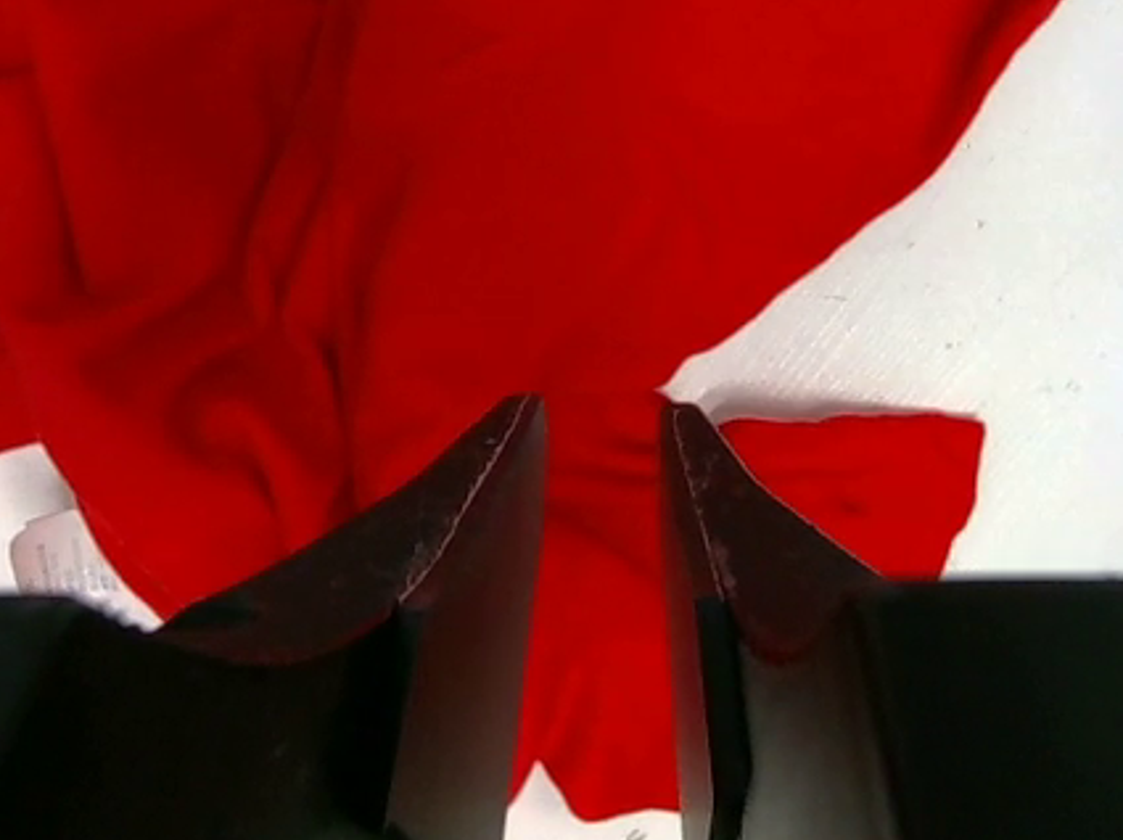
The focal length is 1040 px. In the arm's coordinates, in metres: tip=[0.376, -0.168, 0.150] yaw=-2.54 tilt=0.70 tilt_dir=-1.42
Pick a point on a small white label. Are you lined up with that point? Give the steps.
Small white label: at (54, 550)
Where the gripper would land if lowered straight down: (452, 254)
Gap right in the picture ≈ -0.099 m
Gap up in the picture ≈ -0.069 m
Picture right, in the arm's axes = (cos(yaw), sin(yaw)) = (cos(-2.54), sin(-2.54)) = (-0.824, -0.566)
Picture up, in the arm's axes = (-sin(yaw), cos(yaw)) = (0.566, -0.824)
Move = gap right × picture right + gap up × picture up = -0.099 × (-0.824, -0.566) + (-0.069) × (0.566, -0.824) = (0.043, 0.113) m
Goal = tip + move = (0.376, -0.168) + (0.043, 0.113) = (0.419, -0.055) m
Distance to move = √(0.043² + 0.113²) = 0.121 m
Lined up (within 0.02 m)? 0.121 ≥ 0.02, so no
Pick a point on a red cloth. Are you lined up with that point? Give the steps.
Red cloth: at (336, 48)
Where the gripper would land if lowered straight down: (452, 254)
Gap right in the picture ≈ -0.024 m
Gap up in the picture ≈ 0.049 m
Picture right, in the arm's axes = (cos(yaw), sin(yaw)) = (cos(-2.54), sin(-2.54)) = (-0.824, -0.566)
Picture up, in the arm's axes = (-sin(yaw), cos(yaw)) = (0.566, -0.824)
Move = gap right × picture right + gap up × picture up = -0.024 × (-0.824, -0.566) + 0.049 × (0.566, -0.824) = (0.048, -0.027) m
Goal = tip + move = (0.376, -0.168) + (0.048, -0.027) = (0.424, -0.195) m
Distance to move = √(0.048² + (-0.027)²) = 0.055 m
Lined up (within 0.02 m)? 0.055 ≥ 0.02, so no
